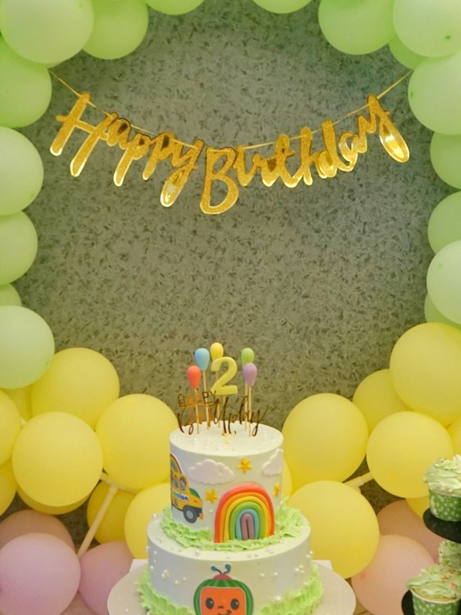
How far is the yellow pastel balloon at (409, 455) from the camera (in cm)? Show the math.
Opposite edges: (431, 418), (384, 490)
Actual size: about 22.4 cm
Size in pixels = sqrt((431 - 384)^2 + (490 - 418)^2) = 86 px
Focal length: about 1010 px
Depth = focal length * actual size / size in pixels = 1010 * 22.4 / 86 = 263.1 cm
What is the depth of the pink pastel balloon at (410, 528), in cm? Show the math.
Opposite edges: (379, 511), (440, 541)
Actual size: about 19.4 cm
Size in pixels = sqrt((440 - 379)^2 + (541 - 511)^2) = 68 px
Depth = focal length * actual size / size in pixels = 1010 * 19.4 / 68 = 288.1 cm
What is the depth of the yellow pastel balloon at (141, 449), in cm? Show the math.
Opposite edges: (135, 394), (135, 493)
Actual size: about 26.4 cm
Size in pixels = 493 - 394 = 99 px
Depth = focal length * actual size / size in pixels = 1010 * 26.4 / 99 = 269.3 cm
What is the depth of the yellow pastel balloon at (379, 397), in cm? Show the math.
Opposite edges: (365, 377), (387, 416)
Actual size: about 12.6 cm
Size in pixels = sqrt((387 - 365)^2 + (416 - 377)^2) = 45 px
Depth = focal length * actual size / size in pixels = 1010 * 12.6 / 45 = 282.8 cm
